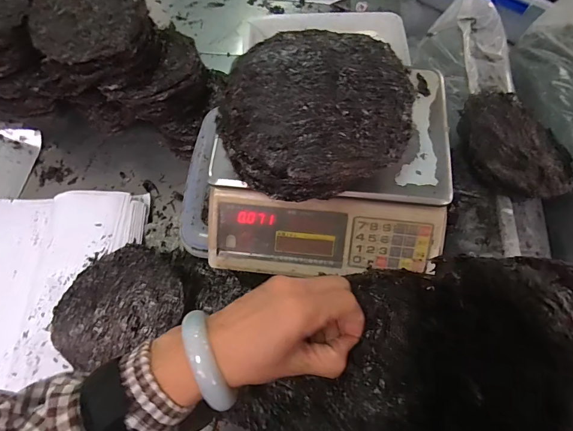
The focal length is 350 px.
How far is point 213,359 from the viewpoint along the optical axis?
232 millimetres

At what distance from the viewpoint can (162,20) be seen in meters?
0.947

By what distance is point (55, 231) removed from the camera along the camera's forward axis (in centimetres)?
64.9

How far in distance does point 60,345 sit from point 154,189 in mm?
348

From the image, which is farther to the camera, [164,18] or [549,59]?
[164,18]

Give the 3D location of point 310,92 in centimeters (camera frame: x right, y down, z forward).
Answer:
(2.8, -13.9, 39.4)

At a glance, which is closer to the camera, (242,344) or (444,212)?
(242,344)

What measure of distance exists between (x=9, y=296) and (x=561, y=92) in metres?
1.141

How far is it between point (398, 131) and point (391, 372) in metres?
0.250

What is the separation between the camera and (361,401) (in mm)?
259

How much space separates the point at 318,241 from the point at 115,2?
57.6 cm

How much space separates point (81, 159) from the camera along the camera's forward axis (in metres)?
0.793

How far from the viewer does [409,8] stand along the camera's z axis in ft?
3.330

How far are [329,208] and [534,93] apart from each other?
553 millimetres

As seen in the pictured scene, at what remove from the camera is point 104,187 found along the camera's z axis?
0.766 metres

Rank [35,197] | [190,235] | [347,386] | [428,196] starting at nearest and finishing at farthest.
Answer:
1. [347,386]
2. [428,196]
3. [190,235]
4. [35,197]

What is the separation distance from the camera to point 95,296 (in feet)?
1.853

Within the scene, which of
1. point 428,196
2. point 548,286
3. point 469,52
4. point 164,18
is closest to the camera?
point 548,286

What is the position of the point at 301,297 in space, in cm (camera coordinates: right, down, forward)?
(1.0, 5.5, 23.1)

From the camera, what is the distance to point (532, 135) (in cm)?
58.2

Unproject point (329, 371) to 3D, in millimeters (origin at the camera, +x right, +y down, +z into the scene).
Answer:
(31, 112, 247)

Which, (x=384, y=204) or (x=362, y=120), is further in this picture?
(x=384, y=204)

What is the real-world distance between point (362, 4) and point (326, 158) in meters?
0.802
